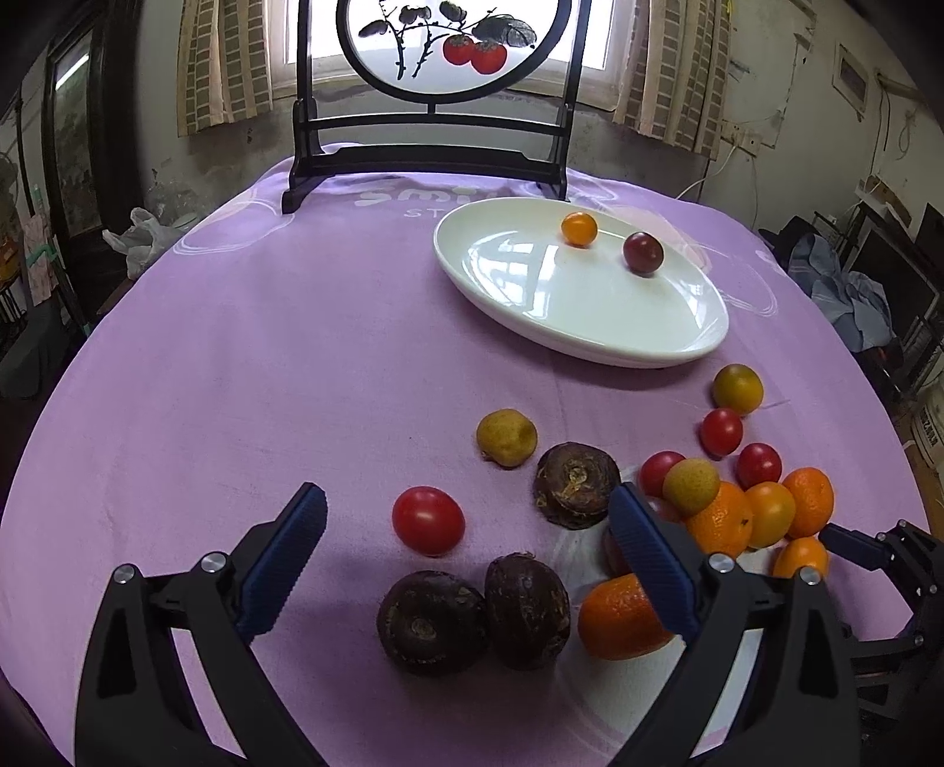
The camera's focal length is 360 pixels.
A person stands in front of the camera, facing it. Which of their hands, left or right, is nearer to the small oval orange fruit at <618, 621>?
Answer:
left
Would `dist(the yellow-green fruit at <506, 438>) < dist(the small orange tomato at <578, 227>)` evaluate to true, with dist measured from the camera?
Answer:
yes
